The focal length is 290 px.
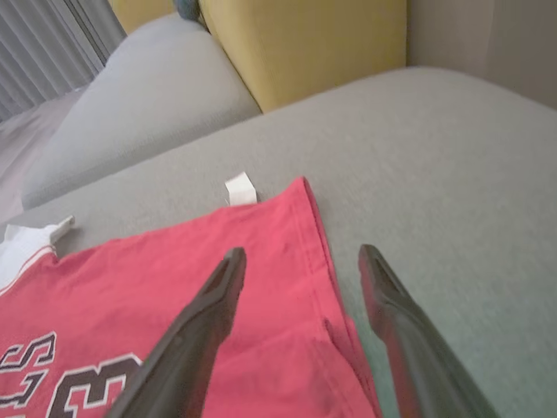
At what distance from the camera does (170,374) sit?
0.205ft

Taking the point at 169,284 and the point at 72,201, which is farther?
the point at 72,201

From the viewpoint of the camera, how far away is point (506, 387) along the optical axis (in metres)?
0.136

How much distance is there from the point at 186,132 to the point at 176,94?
0.468 ft

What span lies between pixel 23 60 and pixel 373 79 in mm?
3962

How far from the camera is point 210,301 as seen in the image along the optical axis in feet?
0.274

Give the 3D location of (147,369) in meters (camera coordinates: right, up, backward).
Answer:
(-0.030, -0.036, -0.063)

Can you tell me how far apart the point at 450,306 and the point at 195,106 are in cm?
62.2

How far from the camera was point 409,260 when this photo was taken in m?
0.197

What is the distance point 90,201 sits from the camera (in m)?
0.390

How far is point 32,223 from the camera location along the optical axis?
397mm

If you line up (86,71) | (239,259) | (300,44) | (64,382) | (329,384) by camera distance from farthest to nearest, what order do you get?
(86,71) → (300,44) → (64,382) → (329,384) → (239,259)

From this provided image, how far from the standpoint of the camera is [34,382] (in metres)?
0.209

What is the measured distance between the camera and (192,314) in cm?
7.9

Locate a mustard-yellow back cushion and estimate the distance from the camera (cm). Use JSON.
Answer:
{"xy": [303, 46], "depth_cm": 52.1}

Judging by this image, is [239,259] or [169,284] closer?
[239,259]

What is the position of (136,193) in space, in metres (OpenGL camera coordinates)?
(-0.174, 0.019, -0.363)

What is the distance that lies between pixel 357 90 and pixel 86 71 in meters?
3.758
